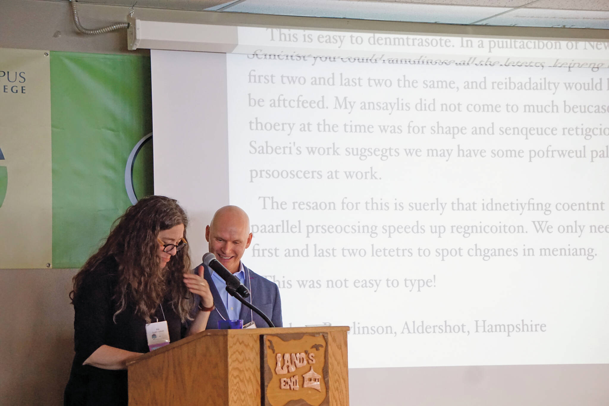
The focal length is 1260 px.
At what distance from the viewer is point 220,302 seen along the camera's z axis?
19.6 ft

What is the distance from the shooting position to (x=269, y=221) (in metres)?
7.34

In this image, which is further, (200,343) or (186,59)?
(186,59)

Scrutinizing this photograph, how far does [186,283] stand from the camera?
473 centimetres

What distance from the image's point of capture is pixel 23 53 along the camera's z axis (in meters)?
7.00

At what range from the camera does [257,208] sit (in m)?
7.32

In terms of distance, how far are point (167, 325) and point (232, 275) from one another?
24.4 inches

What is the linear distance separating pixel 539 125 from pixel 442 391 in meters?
1.86

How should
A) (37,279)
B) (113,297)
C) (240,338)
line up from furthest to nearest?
(37,279)
(113,297)
(240,338)

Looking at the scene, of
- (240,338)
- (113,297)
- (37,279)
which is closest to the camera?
(240,338)

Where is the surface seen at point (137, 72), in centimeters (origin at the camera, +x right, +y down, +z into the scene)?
(-98, -76, 734)

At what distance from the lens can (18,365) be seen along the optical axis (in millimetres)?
6742

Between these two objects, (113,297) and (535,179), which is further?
(535,179)

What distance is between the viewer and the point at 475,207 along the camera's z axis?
787 centimetres

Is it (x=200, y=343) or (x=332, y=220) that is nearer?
(x=200, y=343)

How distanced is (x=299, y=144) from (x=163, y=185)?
3.09 ft

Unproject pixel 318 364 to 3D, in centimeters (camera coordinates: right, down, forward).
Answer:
(4, 52, 405)

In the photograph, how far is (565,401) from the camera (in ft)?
25.7

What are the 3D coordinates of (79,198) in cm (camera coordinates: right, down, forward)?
(-126, -3, 705)

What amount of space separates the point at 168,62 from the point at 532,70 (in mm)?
2471

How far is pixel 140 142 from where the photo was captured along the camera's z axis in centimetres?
725

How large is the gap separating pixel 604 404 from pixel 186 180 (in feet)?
9.91

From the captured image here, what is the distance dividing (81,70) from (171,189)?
2.82 feet
